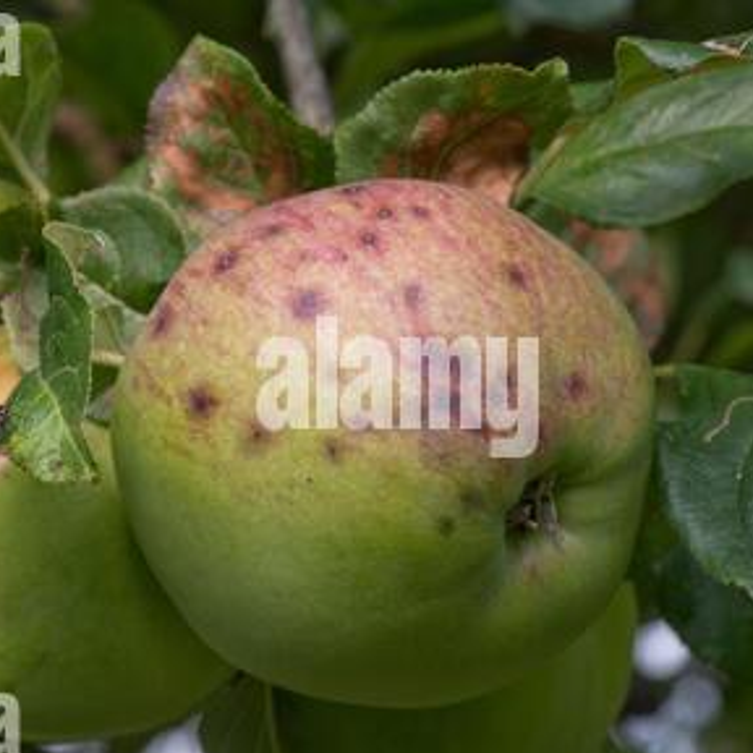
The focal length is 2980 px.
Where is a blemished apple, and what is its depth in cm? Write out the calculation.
Location: (369, 495)
Endpoints: (124, 375), (636, 521)
Apparent size = √((636 - 124)² + (521 - 375)²) = 532 px
Actual size ≈ 8.0 cm
Depth = focal length × actual size / apparent size = 2980 × 8.0 / 532 = 44.8 cm
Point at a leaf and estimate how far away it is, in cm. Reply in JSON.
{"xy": [675, 147], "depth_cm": 52.8}
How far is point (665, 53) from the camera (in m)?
0.473
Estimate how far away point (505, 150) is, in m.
0.507
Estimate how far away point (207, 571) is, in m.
0.447
